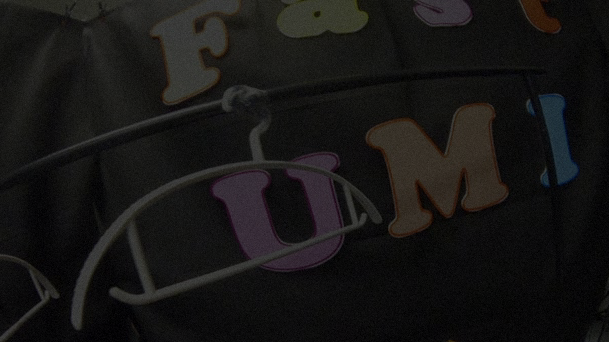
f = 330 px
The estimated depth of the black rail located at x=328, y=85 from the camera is 35 centimetres.
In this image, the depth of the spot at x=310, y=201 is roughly 75 centimetres.
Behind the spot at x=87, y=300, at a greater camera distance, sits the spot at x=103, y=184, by 17 centimetres.
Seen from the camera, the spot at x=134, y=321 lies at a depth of 70 centimetres.
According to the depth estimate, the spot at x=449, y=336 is 67 centimetres from the camera.
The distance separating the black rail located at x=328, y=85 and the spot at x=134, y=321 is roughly 82 centimetres.
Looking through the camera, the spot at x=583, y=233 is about 62 centimetres away.
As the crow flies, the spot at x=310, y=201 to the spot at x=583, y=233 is 75 centimetres.
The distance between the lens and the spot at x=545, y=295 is 63 centimetres.
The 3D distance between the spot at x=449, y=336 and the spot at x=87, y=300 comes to 92 centimetres.
